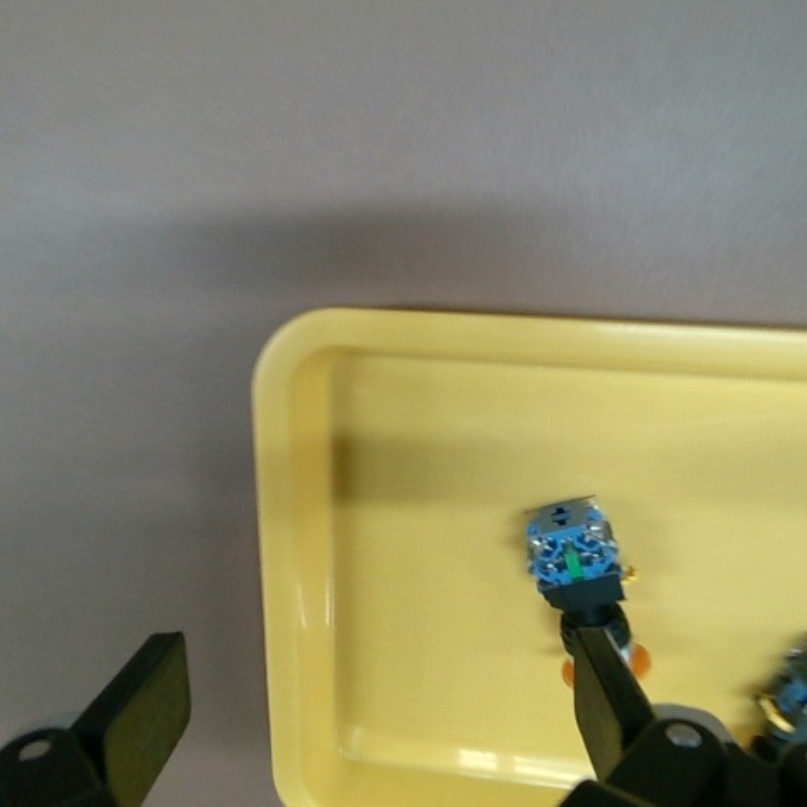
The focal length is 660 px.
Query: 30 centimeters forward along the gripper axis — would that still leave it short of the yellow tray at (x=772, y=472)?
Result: no
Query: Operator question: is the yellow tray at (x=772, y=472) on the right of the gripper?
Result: yes
